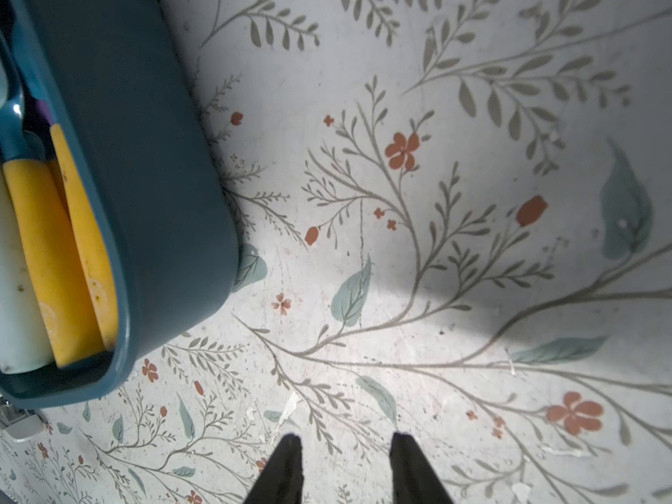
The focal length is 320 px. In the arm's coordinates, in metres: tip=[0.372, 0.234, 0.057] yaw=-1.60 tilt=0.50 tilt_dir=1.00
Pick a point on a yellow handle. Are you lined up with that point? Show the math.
Yellow handle: pixel (47, 236)
Where the gripper would land: (399, 371)
Offset right in the picture ≈ -0.168 m
Offset up in the picture ≈ 0.051 m
Picture right, in the arm's axes = (cos(yaw), sin(yaw)) = (cos(-1.60), sin(-1.60)) = (-0.029, -1.000)
Picture up, in the arm's axes = (-sin(yaw), cos(yaw)) = (1.000, -0.029)
Move = offset right × picture right + offset up × picture up = -0.168 × (-0.029, -1.000) + 0.051 × (1.000, -0.029) = (0.056, 0.167) m
New position = tip + move = (0.372, 0.234) + (0.056, 0.167) = (0.428, 0.401) m
Length of the move = √(0.056² + 0.167²) = 0.176 m
Lined up (within 0.02 m)? 0.176 ≥ 0.02, so no
